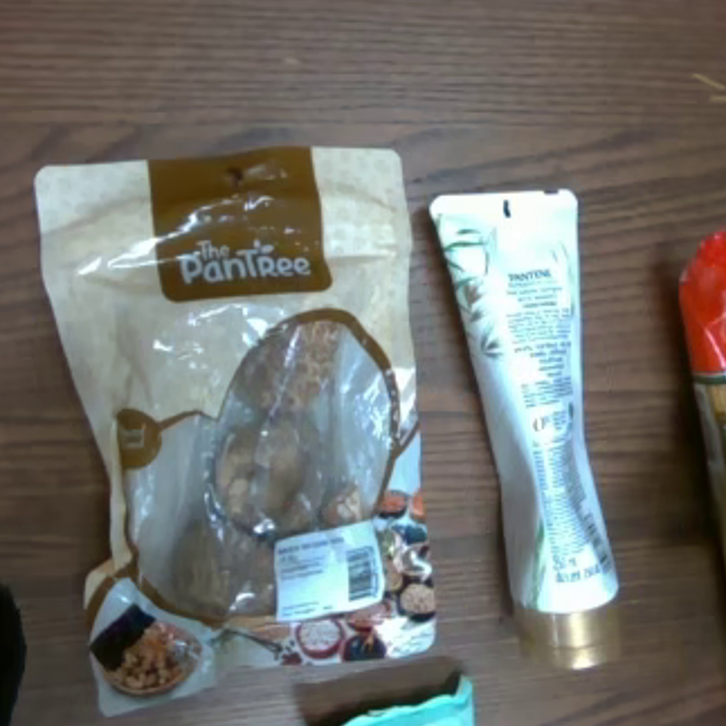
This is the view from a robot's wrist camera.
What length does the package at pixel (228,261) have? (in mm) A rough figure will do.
216 millimeters

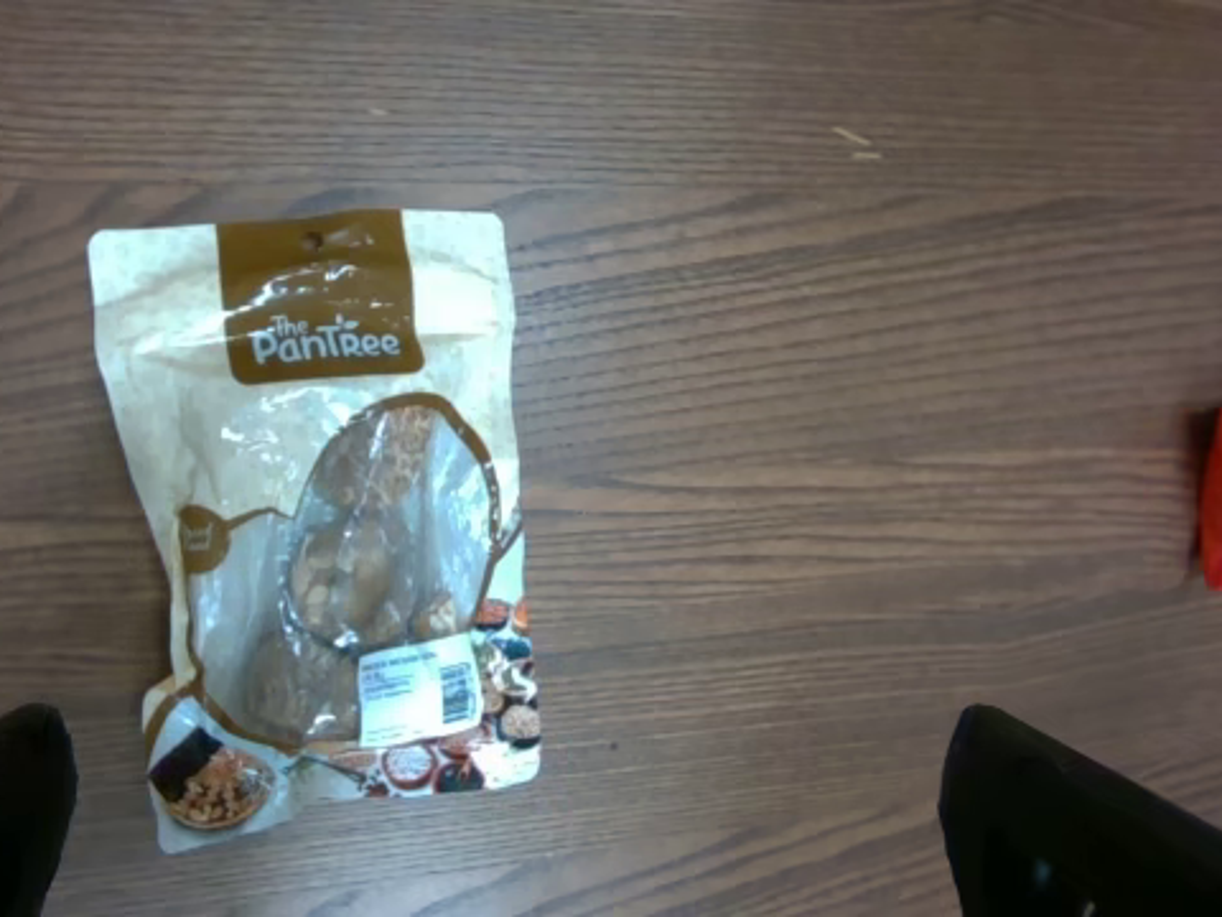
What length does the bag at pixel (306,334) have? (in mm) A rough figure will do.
216 millimeters

